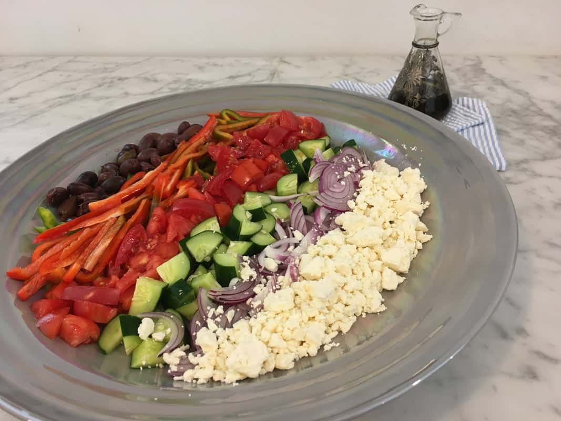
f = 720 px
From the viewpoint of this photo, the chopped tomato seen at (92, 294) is 60.8 cm away.
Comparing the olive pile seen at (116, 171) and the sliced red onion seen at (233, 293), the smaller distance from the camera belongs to the sliced red onion.
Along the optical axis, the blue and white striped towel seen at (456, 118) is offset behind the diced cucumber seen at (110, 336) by 26.6 cm.
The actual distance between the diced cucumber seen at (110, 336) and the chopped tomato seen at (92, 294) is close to 4.0 cm.
